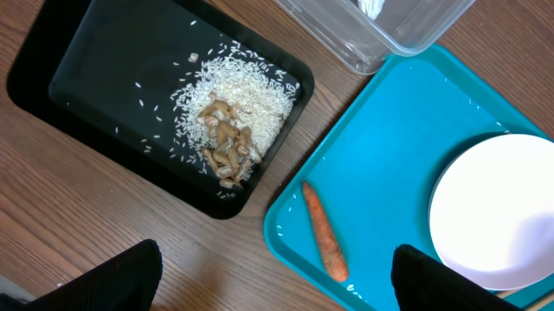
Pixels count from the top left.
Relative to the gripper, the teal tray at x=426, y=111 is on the right.
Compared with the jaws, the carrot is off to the right.
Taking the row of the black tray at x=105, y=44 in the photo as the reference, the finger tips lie below it.
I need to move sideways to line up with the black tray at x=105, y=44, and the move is 7.6 inches to the left.
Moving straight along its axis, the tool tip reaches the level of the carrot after 6.8 inches.
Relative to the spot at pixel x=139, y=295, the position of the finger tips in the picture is higher.
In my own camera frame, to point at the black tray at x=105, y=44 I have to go up.
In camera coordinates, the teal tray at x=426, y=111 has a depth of 12.9 inches.
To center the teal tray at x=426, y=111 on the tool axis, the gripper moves 6.8 inches to the right and 1.0 inches down.
